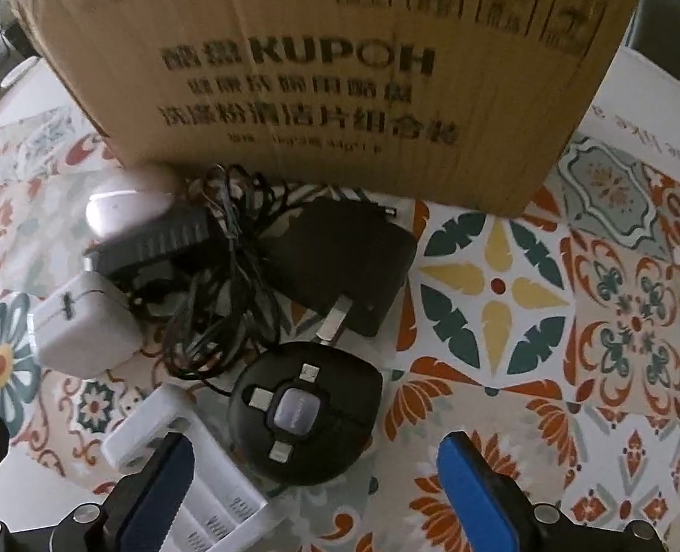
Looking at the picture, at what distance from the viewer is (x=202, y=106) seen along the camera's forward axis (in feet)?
0.487

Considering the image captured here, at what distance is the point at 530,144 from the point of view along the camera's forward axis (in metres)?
0.136

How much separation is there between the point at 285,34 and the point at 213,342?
0.426ft

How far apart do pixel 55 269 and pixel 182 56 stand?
155 millimetres

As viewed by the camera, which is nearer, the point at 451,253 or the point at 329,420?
the point at 329,420

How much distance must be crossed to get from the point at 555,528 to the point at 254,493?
0.108 m

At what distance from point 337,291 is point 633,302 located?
17.2 cm

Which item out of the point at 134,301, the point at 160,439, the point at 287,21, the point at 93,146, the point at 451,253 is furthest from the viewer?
the point at 93,146

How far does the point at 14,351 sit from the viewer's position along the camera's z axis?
0.162 m

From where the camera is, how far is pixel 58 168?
0.231 metres

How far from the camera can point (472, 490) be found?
0.079m

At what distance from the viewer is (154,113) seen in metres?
0.153

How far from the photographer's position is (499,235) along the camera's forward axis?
0.185 metres

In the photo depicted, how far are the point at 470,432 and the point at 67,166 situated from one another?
1.061 feet

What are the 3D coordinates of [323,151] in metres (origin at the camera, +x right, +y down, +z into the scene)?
(-0.007, -0.059, 0.170)

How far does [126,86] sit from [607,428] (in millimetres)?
277

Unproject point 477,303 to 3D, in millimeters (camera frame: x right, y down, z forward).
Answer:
(65, 11, 168)

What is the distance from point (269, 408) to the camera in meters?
0.124

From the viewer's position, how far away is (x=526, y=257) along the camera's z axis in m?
0.179

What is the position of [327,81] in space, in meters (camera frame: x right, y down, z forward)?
(-0.004, -0.075, 0.131)

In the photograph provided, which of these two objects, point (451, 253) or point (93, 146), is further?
point (93, 146)

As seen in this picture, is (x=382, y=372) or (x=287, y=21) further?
(x=382, y=372)

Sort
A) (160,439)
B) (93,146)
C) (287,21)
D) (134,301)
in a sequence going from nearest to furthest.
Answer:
(287,21) → (160,439) → (134,301) → (93,146)
